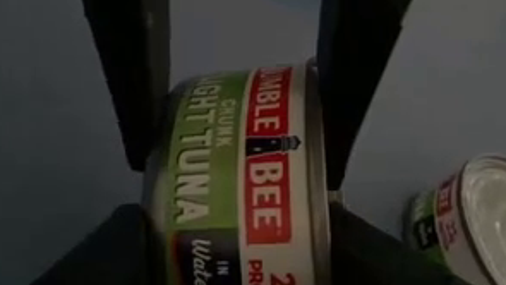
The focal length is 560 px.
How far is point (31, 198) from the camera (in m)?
0.176
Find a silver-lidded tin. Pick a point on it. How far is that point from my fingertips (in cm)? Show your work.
Where the fingertips would meet: pixel (226, 228), depth ≈ 10.9 cm
Silver-lidded tin: pixel (237, 177), depth ≈ 9.6 cm
Ahead = object depth - fingertip depth = 9.6 - 10.9 = -1.3 cm
Right of the fingertips ≈ 0.1 cm
Down from the fingertips ≈ -1.1 cm
Straight-line distance = √(ahead² + right² + down²) = √((-1.3)² + 0.1² + (-1.1)²) = 1.7 cm
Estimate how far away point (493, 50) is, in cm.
38.7
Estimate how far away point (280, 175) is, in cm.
9.4
